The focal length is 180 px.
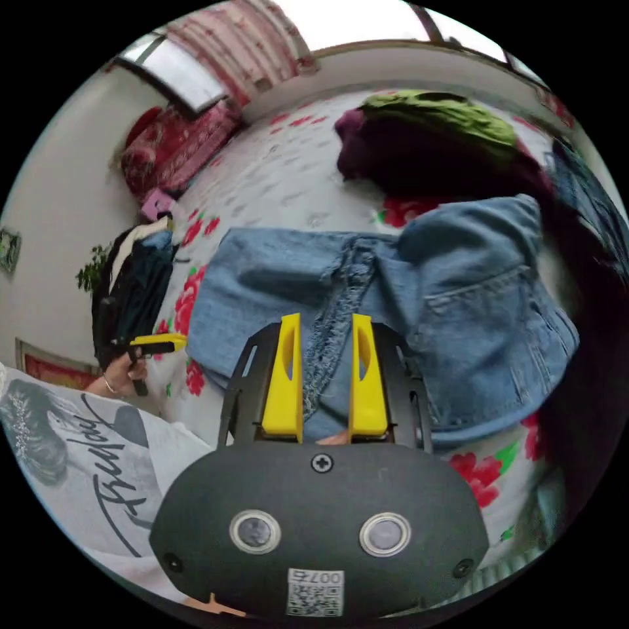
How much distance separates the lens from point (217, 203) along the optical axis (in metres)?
0.521

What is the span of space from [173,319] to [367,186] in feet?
1.792

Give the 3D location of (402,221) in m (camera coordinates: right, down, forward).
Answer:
(0.128, -0.147, 0.231)

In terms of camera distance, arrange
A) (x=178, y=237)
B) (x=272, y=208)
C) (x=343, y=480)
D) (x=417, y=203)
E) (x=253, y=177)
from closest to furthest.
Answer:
(x=343, y=480) < (x=417, y=203) < (x=272, y=208) < (x=253, y=177) < (x=178, y=237)

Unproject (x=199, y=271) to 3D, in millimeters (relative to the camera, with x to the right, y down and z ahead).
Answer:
(-299, -128, 410)

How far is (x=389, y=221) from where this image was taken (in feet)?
0.787

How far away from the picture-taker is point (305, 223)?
0.992 ft

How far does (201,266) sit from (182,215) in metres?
0.622

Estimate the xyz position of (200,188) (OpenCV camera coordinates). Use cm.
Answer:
(-63.0, -72.7, 73.6)

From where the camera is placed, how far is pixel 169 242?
588 millimetres

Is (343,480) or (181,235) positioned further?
(181,235)

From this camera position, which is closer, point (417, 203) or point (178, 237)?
point (417, 203)

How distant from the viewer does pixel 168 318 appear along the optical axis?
427 millimetres

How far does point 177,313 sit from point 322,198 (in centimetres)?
44.0

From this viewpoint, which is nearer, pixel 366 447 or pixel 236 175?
pixel 366 447

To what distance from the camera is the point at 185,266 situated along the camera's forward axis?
0.464 m

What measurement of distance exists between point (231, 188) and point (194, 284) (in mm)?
396

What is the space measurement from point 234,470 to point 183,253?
0.691 m

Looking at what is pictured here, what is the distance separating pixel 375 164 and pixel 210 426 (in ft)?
1.706

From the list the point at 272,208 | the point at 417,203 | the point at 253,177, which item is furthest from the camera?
the point at 253,177

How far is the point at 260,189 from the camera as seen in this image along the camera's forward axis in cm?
41.6

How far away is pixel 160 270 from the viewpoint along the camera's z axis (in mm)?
485

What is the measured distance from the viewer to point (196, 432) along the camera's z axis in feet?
0.894
